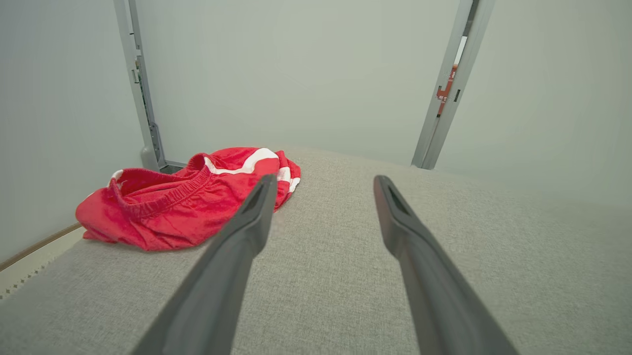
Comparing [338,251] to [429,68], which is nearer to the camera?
[338,251]

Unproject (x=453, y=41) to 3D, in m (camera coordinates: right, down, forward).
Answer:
(0.371, -0.349, 0.638)

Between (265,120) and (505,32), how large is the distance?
731 mm

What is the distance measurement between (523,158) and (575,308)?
65.5cm

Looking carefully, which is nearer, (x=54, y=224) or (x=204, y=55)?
(x=54, y=224)

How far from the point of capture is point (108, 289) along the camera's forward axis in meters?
0.21

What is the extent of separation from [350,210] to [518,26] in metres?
0.69

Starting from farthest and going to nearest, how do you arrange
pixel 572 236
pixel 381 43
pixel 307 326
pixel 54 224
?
1. pixel 381 43
2. pixel 54 224
3. pixel 572 236
4. pixel 307 326

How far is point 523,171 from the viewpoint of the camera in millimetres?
746

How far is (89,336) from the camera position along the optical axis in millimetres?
181

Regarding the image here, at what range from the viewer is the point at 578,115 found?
2.128 feet

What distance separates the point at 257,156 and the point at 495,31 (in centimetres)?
69.4

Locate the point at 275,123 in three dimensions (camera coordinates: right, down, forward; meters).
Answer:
(-0.139, -0.164, 0.835)

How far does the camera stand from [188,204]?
0.28 meters

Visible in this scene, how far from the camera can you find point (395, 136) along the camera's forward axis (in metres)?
0.78

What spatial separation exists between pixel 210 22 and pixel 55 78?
0.44m

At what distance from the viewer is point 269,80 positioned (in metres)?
0.78

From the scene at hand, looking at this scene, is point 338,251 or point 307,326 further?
point 338,251

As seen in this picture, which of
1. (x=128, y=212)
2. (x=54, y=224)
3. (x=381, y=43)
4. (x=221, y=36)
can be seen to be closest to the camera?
(x=128, y=212)

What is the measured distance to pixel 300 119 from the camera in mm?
813

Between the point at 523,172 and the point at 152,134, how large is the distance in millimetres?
1314

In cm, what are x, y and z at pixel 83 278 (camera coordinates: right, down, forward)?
(-22.6, 10.5, 22.2)

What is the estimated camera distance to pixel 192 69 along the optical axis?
80.5 centimetres
